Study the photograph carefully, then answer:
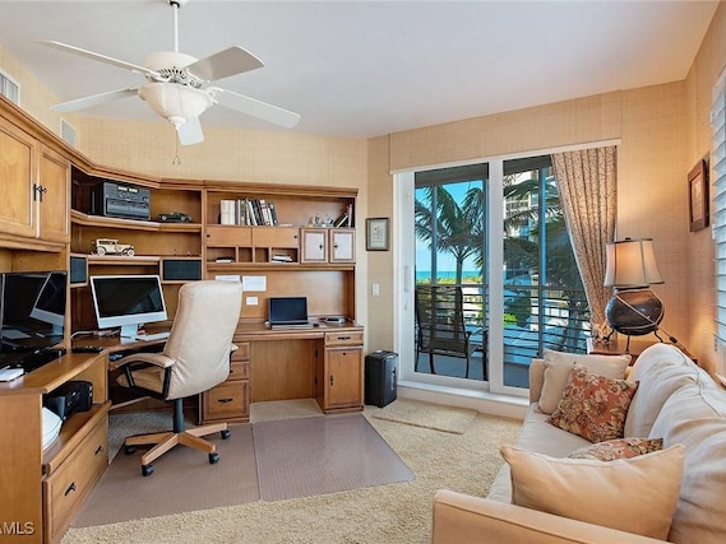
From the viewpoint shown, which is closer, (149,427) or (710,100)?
(710,100)

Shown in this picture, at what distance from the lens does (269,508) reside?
7.27 ft

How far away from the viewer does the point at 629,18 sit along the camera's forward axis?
7.61ft

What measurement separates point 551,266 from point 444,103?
1699 millimetres

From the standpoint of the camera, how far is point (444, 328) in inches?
165

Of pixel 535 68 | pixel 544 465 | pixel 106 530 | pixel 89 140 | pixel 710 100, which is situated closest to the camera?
pixel 544 465

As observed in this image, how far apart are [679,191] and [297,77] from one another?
289cm

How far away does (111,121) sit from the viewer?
3723 mm

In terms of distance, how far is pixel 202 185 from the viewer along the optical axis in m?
3.67

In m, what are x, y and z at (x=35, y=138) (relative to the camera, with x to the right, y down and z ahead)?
(-1.80, -0.73, 2.23)

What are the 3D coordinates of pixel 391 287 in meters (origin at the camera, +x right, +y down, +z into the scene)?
(0.29, 0.16, 4.27)

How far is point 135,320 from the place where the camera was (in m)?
3.33

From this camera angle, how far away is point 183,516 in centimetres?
215

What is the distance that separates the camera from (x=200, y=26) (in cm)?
234

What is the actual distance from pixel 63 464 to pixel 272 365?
2.16 meters

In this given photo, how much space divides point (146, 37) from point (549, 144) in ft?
10.0

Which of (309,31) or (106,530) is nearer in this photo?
(106,530)

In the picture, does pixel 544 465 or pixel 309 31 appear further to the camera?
pixel 309 31

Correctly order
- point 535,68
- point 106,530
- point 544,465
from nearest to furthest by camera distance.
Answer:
point 544,465, point 106,530, point 535,68

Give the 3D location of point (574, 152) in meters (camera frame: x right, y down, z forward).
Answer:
(1.76, -1.00, 3.48)

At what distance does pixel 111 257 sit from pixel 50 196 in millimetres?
923

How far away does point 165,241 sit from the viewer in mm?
3844

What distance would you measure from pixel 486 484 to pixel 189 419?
2437 mm
